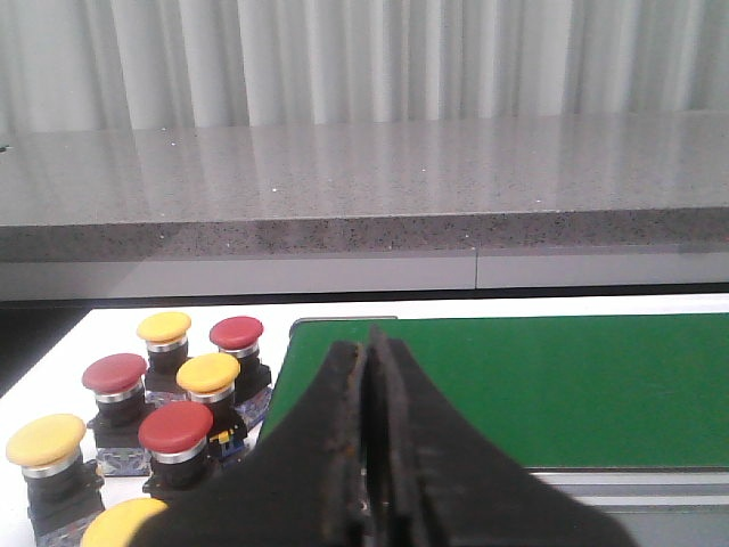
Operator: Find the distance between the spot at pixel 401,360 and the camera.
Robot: 10.7 cm
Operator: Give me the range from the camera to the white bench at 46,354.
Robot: 52.5 cm
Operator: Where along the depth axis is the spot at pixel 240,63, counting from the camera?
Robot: 109.3 cm
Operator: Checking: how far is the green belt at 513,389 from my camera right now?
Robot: 32.9 cm
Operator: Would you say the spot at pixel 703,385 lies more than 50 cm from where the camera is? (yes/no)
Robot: no
